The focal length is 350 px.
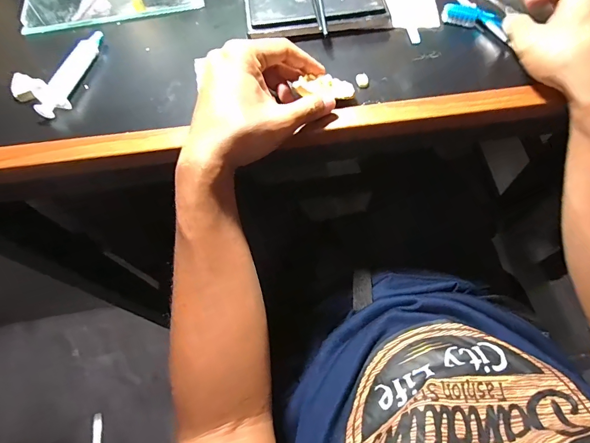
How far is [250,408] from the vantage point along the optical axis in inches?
12.02

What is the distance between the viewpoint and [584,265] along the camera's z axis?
31.4 centimetres

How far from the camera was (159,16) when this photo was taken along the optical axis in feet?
1.36

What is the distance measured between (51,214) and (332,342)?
17.02 inches

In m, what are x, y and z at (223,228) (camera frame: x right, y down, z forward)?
(-0.055, 0.006, 0.286)

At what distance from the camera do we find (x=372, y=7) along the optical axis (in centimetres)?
36.8

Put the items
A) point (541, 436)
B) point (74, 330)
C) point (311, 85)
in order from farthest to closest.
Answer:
point (74, 330)
point (311, 85)
point (541, 436)

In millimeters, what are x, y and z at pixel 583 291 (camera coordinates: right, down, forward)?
(287, 69, 323)

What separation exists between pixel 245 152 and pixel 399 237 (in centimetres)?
38.0

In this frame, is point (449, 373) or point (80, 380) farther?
point (80, 380)

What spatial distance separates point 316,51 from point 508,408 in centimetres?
38.0

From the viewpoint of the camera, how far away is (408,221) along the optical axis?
58.6 centimetres

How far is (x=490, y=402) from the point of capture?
0.27 m

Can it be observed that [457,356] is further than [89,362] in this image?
No

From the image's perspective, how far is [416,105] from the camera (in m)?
0.33

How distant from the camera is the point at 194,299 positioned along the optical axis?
0.29 metres

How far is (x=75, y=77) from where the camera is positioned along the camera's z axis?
1.223ft

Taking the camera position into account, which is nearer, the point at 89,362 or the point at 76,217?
the point at 76,217

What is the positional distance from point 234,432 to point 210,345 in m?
0.07

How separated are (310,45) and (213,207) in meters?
0.22

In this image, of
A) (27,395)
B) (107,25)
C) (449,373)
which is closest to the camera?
(449,373)

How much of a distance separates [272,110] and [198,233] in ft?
0.37

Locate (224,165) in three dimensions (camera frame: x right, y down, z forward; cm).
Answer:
(-5.3, -4.4, 28.1)
